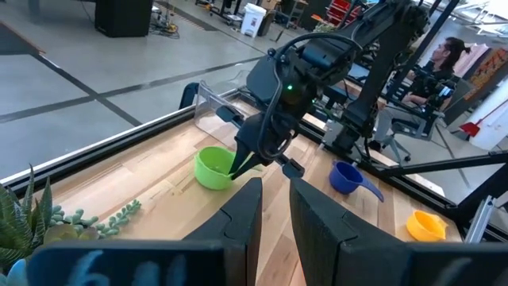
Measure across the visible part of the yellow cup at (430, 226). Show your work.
True size ≈ 9.3 cm
Edge pixels: (406, 226), (447, 226)
Apparent size = 447 - 406 = 41 px
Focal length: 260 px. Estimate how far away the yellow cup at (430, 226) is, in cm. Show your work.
Distance = focal length * true size / apparent size = 260 * 9.3 / 41 = 59.0 cm
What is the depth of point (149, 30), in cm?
368.9
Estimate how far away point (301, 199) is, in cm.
8.6
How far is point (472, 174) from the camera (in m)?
3.366
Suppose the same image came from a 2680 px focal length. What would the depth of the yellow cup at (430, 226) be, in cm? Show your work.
Distance = focal length * true size / apparent size = 2680 * 9.3 / 41 = 607.9 cm
